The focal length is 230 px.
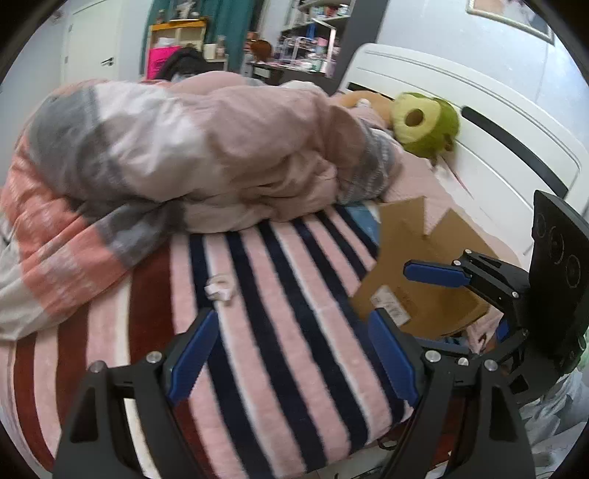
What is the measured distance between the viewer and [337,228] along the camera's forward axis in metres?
0.488

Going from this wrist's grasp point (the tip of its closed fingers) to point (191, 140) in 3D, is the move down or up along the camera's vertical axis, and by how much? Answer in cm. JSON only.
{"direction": "up", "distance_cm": 18.2}

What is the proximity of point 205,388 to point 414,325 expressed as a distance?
269 millimetres

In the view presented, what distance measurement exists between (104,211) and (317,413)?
45.6 cm

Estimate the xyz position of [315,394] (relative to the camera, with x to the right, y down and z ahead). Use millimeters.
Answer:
(28, 185, 245)

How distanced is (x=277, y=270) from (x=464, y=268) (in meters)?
0.284

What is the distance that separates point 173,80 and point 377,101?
1.462 m

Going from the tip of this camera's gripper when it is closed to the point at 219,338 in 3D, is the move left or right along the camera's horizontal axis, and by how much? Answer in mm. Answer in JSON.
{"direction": "left", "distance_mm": 98}

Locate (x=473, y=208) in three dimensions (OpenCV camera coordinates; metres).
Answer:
(0.603, -0.136, 0.569)

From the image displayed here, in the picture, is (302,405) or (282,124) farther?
(282,124)

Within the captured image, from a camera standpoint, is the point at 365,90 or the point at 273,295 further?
the point at 365,90

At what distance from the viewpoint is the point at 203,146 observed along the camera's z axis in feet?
0.887

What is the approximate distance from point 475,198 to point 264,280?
2.624ft

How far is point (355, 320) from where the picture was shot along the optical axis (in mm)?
334

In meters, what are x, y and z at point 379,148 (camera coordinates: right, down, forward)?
(0.201, -0.236, 0.464)

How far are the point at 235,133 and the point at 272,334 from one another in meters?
0.293

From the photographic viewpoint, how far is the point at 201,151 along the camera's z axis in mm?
272

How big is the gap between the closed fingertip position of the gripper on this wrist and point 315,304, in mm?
221

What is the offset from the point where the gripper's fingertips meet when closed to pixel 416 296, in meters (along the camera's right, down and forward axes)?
(0.146, 0.021, 0.105)

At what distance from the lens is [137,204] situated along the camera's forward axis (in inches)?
11.65

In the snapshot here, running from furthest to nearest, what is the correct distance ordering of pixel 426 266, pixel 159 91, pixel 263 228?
pixel 263 228 > pixel 159 91 > pixel 426 266

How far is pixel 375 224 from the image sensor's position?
527 mm

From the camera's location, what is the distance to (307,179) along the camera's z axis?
0.427 meters

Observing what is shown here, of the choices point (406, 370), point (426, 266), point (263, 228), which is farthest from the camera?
point (263, 228)

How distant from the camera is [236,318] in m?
0.298

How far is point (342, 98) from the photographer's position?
1010 millimetres

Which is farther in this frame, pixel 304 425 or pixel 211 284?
pixel 211 284
